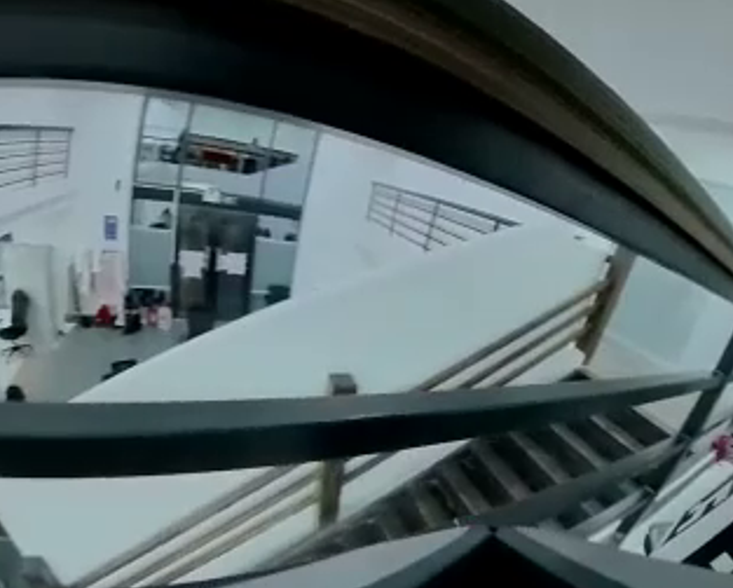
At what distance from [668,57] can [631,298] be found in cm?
294.2

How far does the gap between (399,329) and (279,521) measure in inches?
57.28

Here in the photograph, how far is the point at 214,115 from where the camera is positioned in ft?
22.02

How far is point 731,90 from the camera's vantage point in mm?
1409

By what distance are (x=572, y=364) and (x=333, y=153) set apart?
252.59 inches

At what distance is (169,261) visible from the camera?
7250 mm

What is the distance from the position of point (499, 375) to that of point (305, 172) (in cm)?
645.7

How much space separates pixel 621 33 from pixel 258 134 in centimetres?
638.0

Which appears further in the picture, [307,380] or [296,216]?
[296,216]

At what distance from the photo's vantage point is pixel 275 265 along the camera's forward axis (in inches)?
312.52

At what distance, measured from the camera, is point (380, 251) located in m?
6.78

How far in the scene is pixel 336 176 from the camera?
7.53 metres

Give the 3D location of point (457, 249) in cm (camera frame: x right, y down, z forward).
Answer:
(49.4, -25.7, 193.8)

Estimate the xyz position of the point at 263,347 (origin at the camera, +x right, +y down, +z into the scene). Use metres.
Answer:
(-0.513, 0.254, 1.796)

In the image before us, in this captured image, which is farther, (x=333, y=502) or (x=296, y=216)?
(x=296, y=216)

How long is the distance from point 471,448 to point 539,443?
493 millimetres

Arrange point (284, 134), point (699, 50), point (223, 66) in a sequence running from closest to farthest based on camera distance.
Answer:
point (223, 66) → point (699, 50) → point (284, 134)

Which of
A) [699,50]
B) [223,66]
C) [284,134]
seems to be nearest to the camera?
[223,66]

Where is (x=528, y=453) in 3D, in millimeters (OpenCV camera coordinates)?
(1022, 1050, 1995)

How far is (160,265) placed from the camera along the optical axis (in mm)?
7209

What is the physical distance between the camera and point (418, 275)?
6.265 feet

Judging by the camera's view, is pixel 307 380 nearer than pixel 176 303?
Yes

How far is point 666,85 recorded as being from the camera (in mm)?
1875
